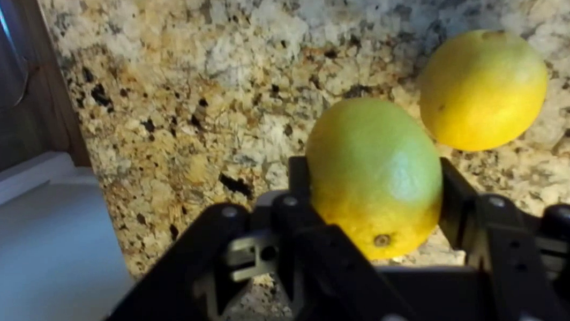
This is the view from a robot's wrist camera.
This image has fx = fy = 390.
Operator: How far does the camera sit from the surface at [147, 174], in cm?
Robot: The surface at [147, 174] sits about 34.8 cm away.
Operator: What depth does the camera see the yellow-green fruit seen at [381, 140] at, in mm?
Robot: About 142 mm.
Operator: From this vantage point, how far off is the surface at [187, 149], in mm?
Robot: That's 320 mm.
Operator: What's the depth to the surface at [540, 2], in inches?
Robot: Maybe 7.8 in.
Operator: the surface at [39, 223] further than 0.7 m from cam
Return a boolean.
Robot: true
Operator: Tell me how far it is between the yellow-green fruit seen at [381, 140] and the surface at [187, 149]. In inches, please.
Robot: Just about 8.3 in.
